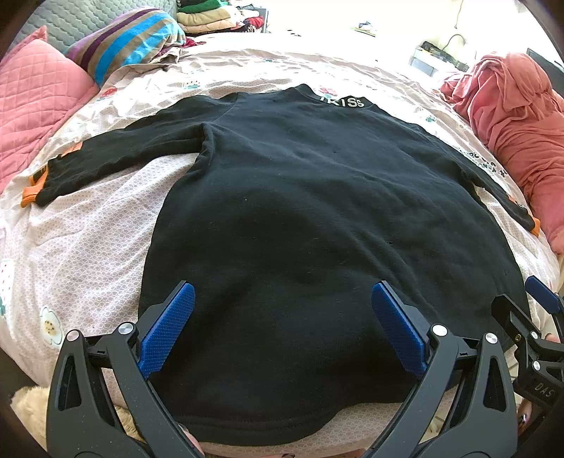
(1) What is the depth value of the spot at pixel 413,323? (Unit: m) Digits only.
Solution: 0.071
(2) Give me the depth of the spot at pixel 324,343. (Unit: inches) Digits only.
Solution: 4.4
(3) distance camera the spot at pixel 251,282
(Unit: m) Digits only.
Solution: 0.131
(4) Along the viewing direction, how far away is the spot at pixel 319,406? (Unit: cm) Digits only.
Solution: 8.7
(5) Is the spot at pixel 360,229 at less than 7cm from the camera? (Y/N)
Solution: N
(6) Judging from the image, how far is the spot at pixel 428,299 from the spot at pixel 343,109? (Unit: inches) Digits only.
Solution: 12.9
